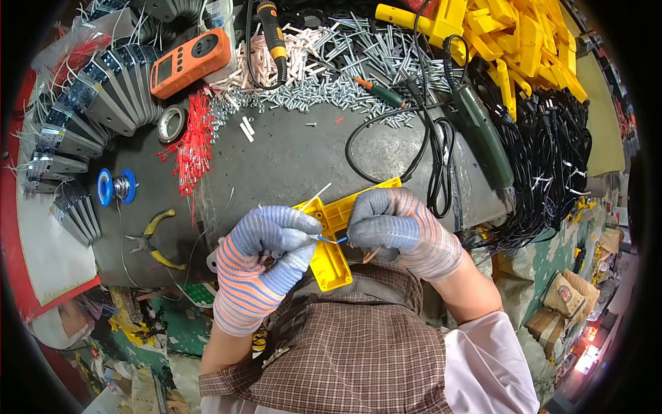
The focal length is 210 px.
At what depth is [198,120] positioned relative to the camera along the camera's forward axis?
9.93 inches

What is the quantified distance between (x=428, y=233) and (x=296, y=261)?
10.8 centimetres

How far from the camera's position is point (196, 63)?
19.0 centimetres

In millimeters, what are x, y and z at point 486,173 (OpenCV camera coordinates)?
(287, -53, 284)

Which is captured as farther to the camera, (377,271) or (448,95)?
(377,271)

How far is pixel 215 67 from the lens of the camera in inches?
8.65

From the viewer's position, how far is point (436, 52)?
0.857 ft

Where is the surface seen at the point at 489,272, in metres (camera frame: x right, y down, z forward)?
(0.490, 0.201, 0.451)

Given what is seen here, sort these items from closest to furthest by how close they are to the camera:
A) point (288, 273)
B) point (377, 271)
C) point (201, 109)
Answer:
point (288, 273) → point (201, 109) → point (377, 271)

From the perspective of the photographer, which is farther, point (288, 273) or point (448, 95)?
point (448, 95)

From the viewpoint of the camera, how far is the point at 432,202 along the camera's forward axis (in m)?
0.279

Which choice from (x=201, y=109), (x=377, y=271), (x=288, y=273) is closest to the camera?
(x=288, y=273)

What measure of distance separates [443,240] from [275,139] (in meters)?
0.232

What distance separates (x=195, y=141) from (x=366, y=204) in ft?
0.815

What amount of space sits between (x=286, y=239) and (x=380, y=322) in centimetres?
17.2

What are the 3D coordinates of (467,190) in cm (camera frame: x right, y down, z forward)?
(23.7, -2.2, 28.4)

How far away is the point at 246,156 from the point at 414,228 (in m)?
0.224

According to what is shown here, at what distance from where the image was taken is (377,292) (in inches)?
12.50

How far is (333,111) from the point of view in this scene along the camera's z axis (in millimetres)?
268

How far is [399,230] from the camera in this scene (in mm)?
151

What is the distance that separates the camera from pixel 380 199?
0.182 meters

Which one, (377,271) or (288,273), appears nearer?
(288,273)

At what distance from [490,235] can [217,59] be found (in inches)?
26.45
